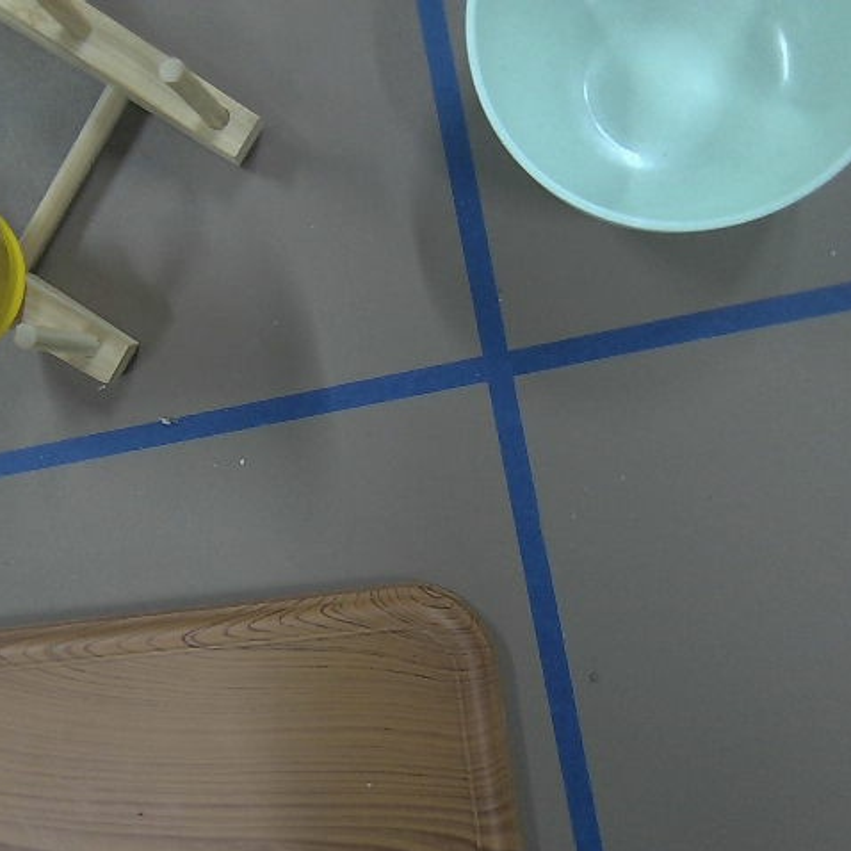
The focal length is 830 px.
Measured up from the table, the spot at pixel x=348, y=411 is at zero centimetres.
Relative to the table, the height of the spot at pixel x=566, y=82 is two centimetres.
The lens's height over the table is thirty-two centimetres.
